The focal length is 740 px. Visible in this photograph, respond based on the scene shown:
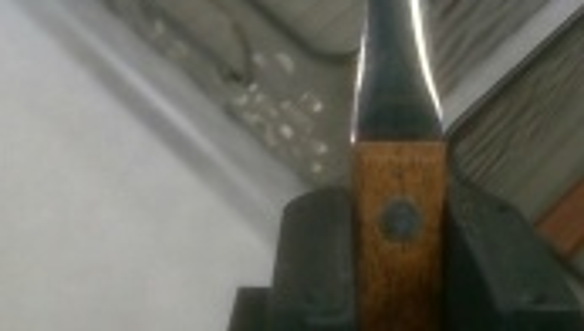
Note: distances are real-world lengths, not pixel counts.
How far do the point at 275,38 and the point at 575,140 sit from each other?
0.121 m

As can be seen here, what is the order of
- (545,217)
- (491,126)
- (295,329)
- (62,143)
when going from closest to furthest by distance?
(295,329)
(491,126)
(545,217)
(62,143)

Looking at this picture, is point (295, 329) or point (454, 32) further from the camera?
point (454, 32)

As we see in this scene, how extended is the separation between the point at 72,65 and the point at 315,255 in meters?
0.211

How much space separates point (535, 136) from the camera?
0.800 feet

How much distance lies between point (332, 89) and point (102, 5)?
131mm

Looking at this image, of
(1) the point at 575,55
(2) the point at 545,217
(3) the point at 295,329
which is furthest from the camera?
(2) the point at 545,217

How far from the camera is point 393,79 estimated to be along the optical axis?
0.088 meters

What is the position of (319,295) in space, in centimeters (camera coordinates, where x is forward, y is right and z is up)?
(7.3, 0.3, -1.3)

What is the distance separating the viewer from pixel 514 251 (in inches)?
3.05

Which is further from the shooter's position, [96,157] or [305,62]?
[96,157]

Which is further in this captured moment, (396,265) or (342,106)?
(342,106)

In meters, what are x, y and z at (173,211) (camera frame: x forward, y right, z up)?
(0.243, -0.038, -0.015)

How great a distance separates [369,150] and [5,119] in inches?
8.12

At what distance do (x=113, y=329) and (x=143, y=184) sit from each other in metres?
0.050

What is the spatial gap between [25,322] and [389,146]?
6.92 inches

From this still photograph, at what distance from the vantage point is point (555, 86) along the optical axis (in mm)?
213

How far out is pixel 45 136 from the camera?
0.257m

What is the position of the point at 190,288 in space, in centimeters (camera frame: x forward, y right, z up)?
(23.0, -3.1, -3.9)

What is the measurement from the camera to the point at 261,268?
233 mm

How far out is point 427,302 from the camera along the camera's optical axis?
0.083m

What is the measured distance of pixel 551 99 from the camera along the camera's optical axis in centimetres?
22.4

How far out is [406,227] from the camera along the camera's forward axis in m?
0.084
